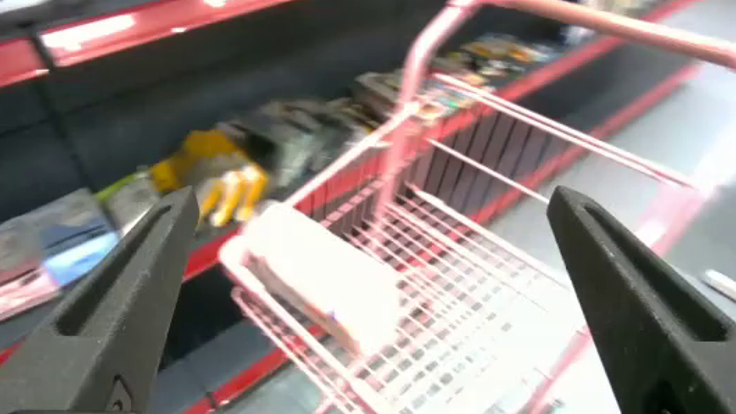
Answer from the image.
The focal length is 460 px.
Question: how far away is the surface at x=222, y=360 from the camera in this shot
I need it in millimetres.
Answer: 1069 millimetres

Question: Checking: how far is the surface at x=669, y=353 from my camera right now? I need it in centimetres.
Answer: 8.2 centimetres

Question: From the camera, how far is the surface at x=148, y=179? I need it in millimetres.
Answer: 872 millimetres

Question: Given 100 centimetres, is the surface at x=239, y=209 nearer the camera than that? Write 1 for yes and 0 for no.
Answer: 1

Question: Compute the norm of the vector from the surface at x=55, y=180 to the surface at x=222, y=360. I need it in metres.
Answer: 0.548 metres

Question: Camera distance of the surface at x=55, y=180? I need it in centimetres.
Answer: 81.7 centimetres

